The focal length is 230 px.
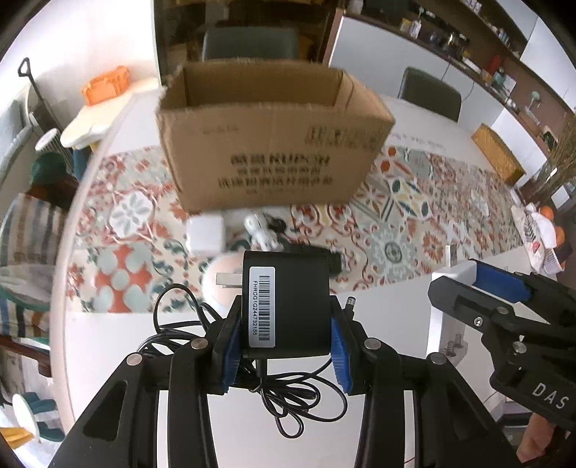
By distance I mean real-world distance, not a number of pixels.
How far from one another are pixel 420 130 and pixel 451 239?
14.85 inches

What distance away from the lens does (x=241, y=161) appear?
215 millimetres

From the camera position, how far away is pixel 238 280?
12.2 centimetres

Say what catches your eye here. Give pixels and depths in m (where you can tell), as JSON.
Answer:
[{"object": "woven basket", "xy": [498, 152]}, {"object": "small white figurine", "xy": [260, 230], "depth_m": 0.257}, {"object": "open cardboard box", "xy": [266, 141], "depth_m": 0.199}, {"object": "black power adapter", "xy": [288, 307], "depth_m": 0.099}, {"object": "white cube charger", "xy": [206, 235], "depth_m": 0.236}]

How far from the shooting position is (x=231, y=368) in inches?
2.91

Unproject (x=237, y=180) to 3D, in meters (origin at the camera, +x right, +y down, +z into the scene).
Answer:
(-0.055, -0.059, 0.238)

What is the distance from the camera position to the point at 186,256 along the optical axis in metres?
0.249

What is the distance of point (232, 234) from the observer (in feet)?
0.894

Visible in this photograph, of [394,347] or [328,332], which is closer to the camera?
[328,332]

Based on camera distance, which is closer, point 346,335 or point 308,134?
point 346,335

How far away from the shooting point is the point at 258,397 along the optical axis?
185 millimetres

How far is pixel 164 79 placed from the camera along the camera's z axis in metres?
0.842

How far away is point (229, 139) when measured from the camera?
18.7 cm

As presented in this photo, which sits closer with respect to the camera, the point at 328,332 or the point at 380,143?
the point at 328,332

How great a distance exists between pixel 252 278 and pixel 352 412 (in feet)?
0.699

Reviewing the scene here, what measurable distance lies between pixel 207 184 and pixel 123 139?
0.302 m

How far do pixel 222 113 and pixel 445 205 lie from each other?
1.409ft

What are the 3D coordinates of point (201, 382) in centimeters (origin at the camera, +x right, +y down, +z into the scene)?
(-2.9, 4.9, 5.9)
